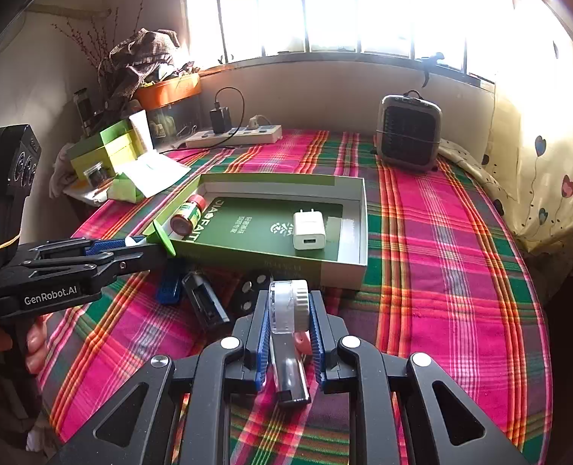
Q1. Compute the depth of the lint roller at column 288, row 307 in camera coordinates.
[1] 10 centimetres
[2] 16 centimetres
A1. 1

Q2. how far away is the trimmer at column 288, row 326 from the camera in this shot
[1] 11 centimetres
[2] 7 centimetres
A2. 1

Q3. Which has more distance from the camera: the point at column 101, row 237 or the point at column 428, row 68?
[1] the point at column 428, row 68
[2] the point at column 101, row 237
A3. 1

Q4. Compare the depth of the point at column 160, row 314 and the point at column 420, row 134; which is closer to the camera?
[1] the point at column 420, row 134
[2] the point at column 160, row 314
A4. 2

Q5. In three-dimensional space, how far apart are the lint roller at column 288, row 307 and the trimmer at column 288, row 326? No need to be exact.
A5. 1 centimetre.

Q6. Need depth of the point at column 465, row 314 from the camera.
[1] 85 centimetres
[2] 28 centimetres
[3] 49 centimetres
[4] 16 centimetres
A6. 4

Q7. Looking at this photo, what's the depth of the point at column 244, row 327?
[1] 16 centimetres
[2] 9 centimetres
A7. 2

